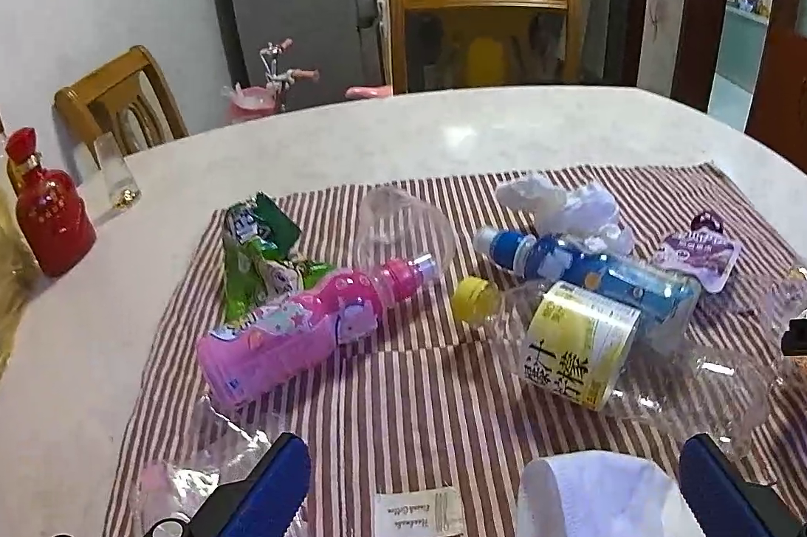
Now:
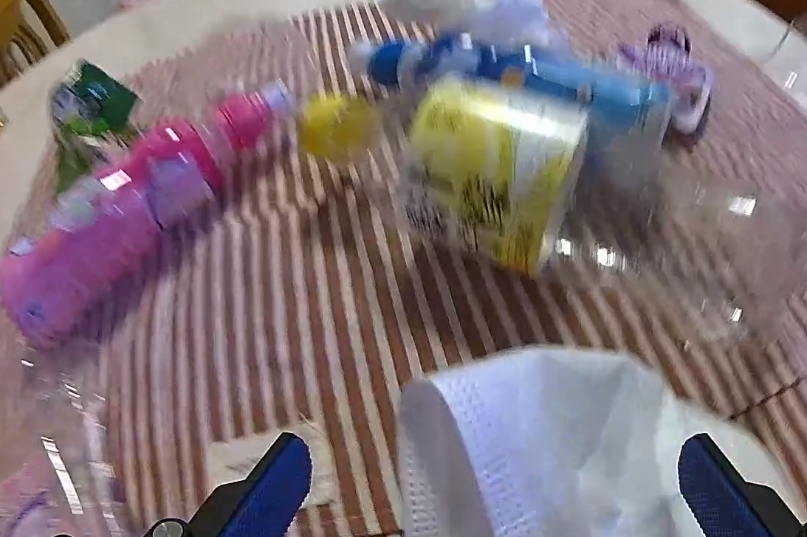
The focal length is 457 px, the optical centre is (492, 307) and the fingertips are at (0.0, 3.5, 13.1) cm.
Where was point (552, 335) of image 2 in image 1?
[605, 445]
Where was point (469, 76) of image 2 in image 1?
[566, 275]
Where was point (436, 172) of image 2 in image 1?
[546, 348]
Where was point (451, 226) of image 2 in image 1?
[551, 379]
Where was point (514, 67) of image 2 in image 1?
[594, 269]
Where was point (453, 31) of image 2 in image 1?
[552, 227]
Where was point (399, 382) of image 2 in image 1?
[508, 469]
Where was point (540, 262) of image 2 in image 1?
[602, 403]
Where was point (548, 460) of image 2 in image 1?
[598, 511]
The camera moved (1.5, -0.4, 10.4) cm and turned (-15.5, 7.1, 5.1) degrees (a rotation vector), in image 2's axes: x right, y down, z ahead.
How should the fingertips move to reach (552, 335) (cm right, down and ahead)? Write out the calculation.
In image 1: (605, 445)
Lens distortion: too large to triangulate
Depth by eye: about 16.7 cm
Right of the camera = (x - centre x) * depth / focal length = (552 - 492) * 16.7 / 457 = 2.2 cm
Down from the camera = (y - centre y) * depth / focal length = (335 - 307) * 16.7 / 457 = 1.0 cm
Offset = (right, down, depth) - fingertips = (2.2, 1.0, 16.7) - (0.0, 3.5, 13.1) = (2.2, -2.5, 3.6) cm
Is that point where the fingertips would close? no
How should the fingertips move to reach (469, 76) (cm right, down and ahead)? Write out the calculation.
In image 1: (566, 275)
Lens distortion: too large to triangulate
Depth by eye: about 18.0 cm
Right of the camera: about -1.0 cm
Down from the camera: about -10.1 cm
Offset = (right, down, depth) - fingertips = (-1.0, -10.1, 18.0) - (0.0, 3.5, 13.1) = (-1.0, -13.6, 4.9) cm
Is that point where the fingertips would close? no
